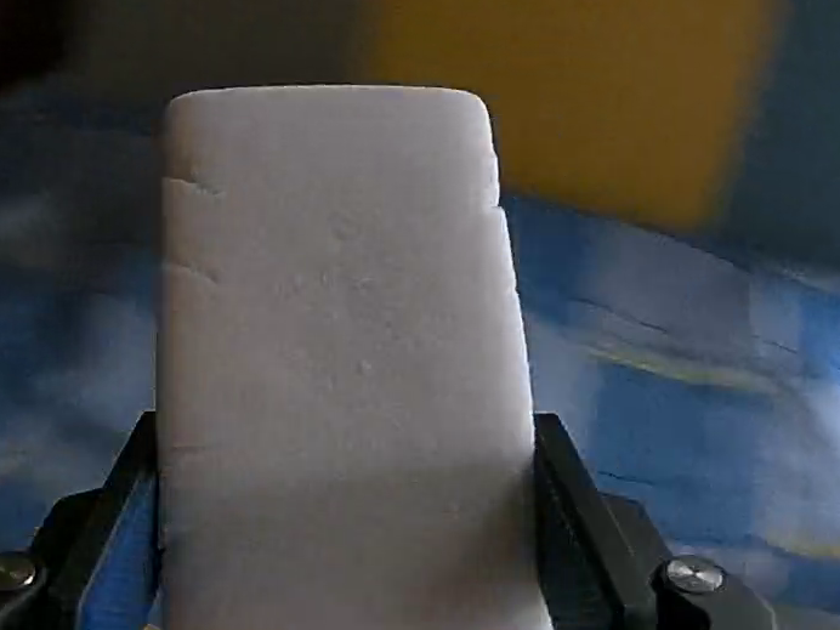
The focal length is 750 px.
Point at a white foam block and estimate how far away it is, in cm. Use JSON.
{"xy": [340, 358], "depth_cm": 10.9}
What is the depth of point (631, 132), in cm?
69.3
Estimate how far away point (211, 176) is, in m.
0.119
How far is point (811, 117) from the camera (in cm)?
63.9
